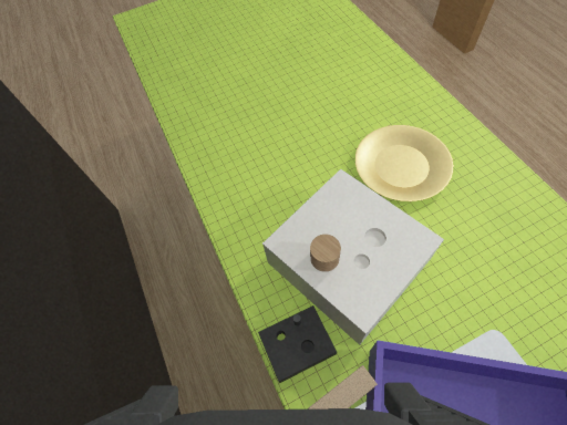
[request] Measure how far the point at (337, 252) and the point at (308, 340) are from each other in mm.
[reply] 137
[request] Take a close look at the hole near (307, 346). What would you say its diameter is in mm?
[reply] 18
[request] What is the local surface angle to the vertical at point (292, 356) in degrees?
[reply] 90
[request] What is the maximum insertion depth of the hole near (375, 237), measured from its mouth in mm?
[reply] 9
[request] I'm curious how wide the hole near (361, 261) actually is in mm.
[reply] 22
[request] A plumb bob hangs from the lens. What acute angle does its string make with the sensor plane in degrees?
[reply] 60
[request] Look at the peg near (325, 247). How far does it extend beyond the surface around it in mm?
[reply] 35
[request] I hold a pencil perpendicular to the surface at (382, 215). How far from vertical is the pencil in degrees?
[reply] 0
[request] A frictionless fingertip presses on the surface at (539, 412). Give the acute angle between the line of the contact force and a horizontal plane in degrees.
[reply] 90
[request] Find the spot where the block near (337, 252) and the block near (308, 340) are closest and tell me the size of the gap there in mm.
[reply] 6
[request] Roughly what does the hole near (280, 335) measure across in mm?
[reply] 13
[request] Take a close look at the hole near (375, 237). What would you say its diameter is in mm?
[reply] 30
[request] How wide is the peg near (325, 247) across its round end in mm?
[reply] 40
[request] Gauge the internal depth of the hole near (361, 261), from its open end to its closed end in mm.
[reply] 8
